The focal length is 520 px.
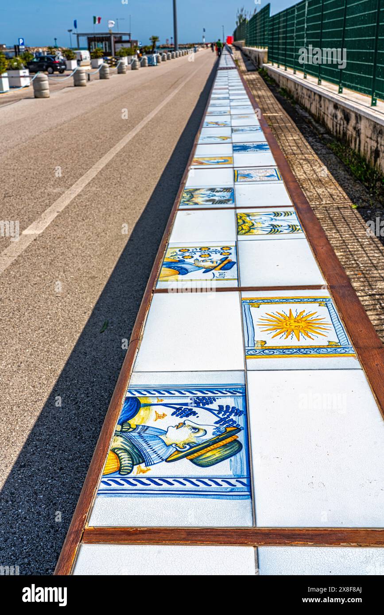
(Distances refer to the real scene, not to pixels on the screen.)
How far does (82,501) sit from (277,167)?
540 cm

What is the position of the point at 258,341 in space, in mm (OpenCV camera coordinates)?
(361, 183, 2816)

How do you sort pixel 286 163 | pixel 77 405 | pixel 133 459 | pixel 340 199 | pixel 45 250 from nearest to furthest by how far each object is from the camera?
pixel 133 459 < pixel 77 405 < pixel 45 250 < pixel 340 199 < pixel 286 163

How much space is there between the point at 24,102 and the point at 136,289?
52.8ft

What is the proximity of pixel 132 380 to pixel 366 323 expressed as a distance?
138 centimetres

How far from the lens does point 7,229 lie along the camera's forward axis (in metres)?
5.23

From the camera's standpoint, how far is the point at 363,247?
4.35m

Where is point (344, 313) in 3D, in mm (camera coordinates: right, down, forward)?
(901, 35, 3090)

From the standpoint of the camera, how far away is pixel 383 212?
5082 millimetres

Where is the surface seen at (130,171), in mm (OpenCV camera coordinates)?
(-871, -1933, 7391)

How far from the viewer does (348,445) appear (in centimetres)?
206

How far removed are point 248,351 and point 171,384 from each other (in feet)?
1.56

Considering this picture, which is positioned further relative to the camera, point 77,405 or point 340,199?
point 340,199

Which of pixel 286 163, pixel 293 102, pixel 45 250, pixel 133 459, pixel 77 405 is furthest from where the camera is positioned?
pixel 293 102

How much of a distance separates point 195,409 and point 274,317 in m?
0.95

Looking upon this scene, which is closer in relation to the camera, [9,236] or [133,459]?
[133,459]

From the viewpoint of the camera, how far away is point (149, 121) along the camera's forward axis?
11.6 metres

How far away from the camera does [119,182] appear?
6820 millimetres

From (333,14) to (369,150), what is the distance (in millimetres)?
5405

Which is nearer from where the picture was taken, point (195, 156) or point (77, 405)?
point (77, 405)

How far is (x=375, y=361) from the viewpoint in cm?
260

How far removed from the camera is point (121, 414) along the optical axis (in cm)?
231

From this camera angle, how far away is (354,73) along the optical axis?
827 centimetres
